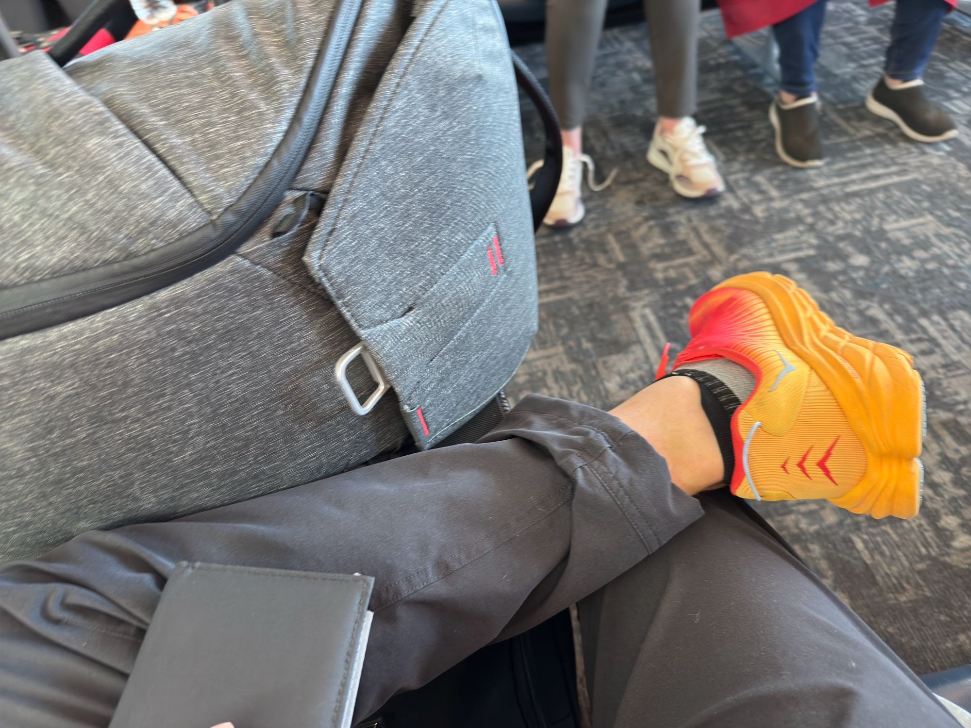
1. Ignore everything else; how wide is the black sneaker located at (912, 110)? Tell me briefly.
Roughly 0.09 metres.
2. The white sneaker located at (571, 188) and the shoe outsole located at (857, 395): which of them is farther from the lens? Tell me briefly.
the white sneaker
